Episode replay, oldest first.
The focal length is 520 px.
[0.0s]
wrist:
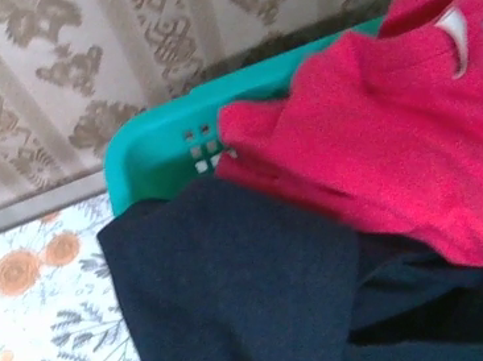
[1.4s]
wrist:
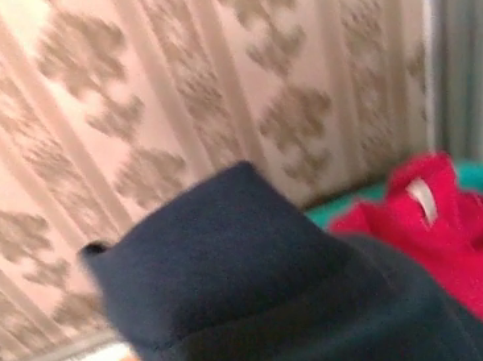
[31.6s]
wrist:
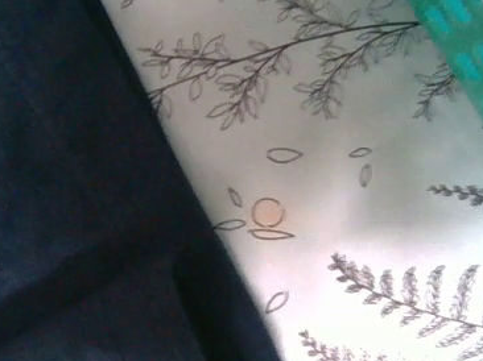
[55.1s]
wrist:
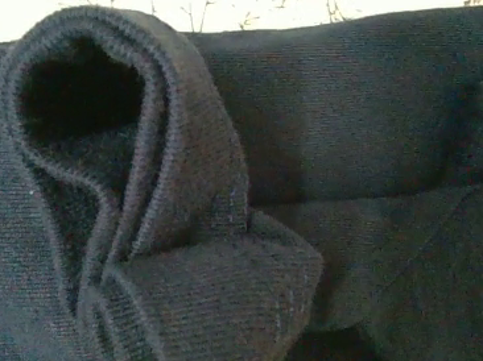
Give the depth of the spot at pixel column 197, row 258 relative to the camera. 6.8 centimeters
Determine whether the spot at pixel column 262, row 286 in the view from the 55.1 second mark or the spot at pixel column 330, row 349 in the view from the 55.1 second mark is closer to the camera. the spot at pixel column 262, row 286 in the view from the 55.1 second mark
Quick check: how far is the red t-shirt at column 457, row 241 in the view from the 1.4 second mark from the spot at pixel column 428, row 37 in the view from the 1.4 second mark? 17.9 centimeters
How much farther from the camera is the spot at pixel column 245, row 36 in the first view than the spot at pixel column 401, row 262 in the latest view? 24.9 centimeters
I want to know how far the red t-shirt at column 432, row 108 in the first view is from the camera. 25.9 centimeters
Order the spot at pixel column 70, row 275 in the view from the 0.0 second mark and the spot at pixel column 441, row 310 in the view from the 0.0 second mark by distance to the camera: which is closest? the spot at pixel column 441, row 310 in the view from the 0.0 second mark
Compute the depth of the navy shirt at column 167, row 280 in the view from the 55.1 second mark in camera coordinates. 6.1 centimeters
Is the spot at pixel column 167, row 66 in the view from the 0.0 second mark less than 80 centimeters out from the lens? yes
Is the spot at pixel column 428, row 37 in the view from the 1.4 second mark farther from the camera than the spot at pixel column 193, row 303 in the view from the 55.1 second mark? yes
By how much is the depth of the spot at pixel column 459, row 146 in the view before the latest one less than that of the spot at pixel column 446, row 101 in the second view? 35.7 centimeters
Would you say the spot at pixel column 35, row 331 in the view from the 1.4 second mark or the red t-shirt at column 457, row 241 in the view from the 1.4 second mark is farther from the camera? the spot at pixel column 35, row 331 in the view from the 1.4 second mark
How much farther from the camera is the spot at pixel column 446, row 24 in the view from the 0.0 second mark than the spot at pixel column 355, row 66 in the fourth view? 12.4 centimeters
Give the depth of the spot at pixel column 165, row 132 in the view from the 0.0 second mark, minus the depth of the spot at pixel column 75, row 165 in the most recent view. 24.5 centimeters
